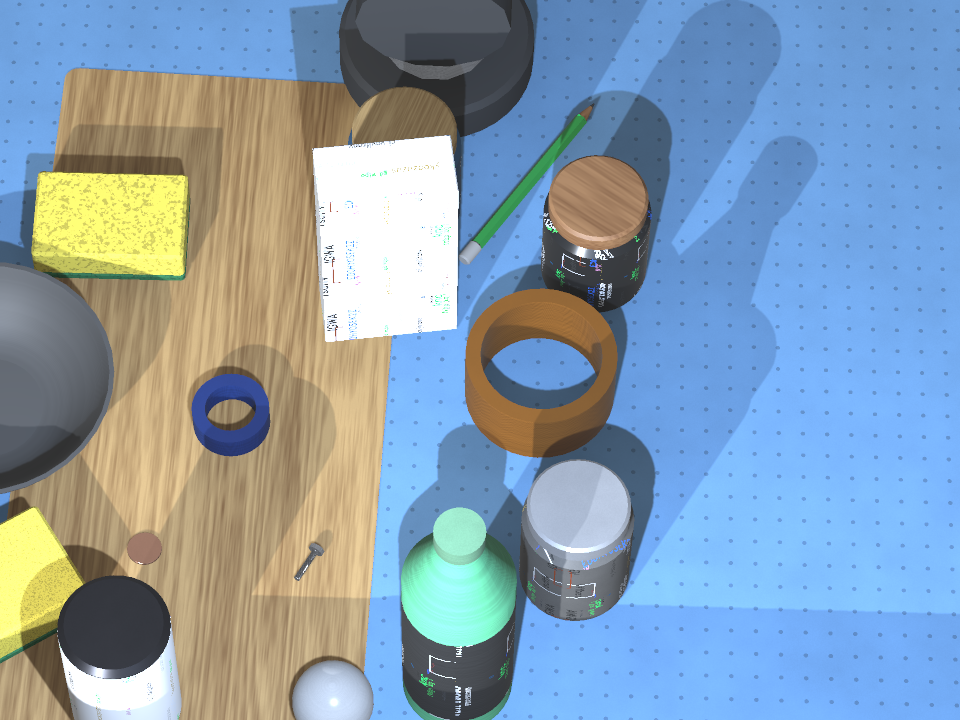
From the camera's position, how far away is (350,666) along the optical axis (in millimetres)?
2400

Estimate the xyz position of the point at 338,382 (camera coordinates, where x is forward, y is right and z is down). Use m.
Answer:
(2.536, -0.090, 0.014)

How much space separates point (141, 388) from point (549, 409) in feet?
0.865

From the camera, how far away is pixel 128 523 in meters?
2.487

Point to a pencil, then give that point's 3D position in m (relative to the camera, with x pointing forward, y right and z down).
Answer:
(524, 187), at (2.596, 0.029, -0.112)

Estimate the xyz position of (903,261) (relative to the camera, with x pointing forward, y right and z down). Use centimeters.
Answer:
(258.3, 27.3, -6.4)

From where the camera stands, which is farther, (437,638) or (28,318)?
(28,318)

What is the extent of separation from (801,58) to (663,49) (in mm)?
92

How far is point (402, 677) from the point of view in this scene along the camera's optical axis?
2441mm

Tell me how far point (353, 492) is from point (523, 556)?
133 millimetres

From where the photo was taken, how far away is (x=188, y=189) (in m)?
2.576

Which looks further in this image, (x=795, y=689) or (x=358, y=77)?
(x=358, y=77)

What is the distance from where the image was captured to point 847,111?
103.78 inches

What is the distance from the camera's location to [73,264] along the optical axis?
2552 millimetres

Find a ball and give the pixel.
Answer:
(333, 693)

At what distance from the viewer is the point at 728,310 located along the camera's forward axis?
2.564 metres

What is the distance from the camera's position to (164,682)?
2.351m

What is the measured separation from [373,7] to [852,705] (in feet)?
1.722
